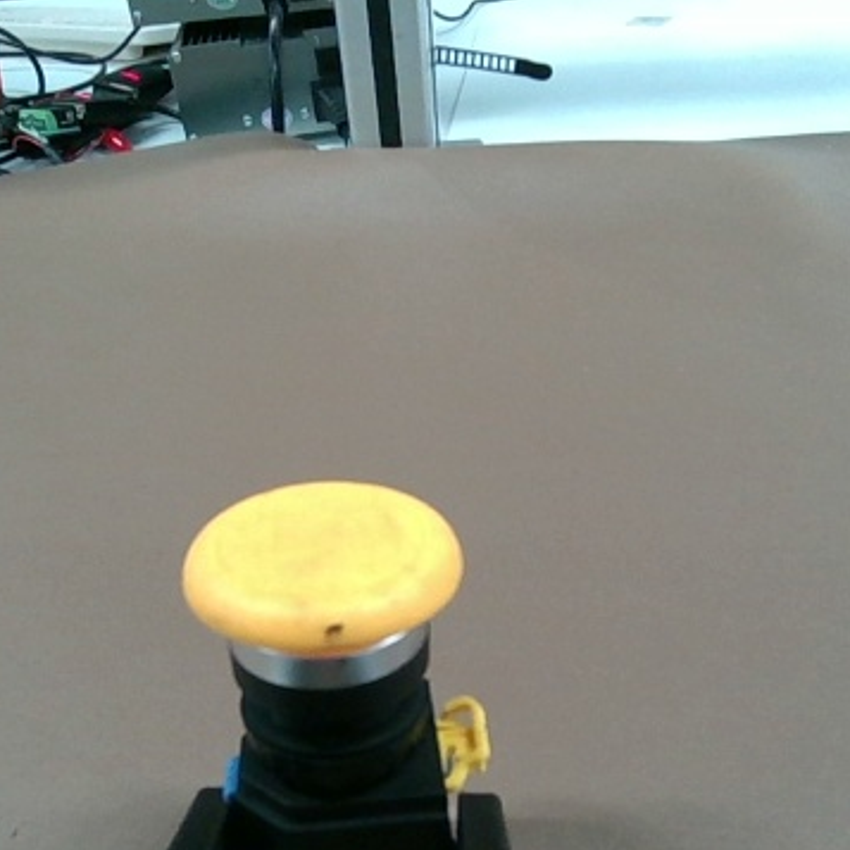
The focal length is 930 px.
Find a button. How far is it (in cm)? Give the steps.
Location: (322, 575)
Opposite edges: (182, 570), (463, 570)
Size in pixels = 463 - 182 = 281 px
True size: about 3.8 cm
Distance = focal length * true size / size in pixels = 930 * 3.8 / 281 = 12.6 cm
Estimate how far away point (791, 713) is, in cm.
18.9
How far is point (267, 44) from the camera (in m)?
0.510
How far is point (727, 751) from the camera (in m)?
0.183
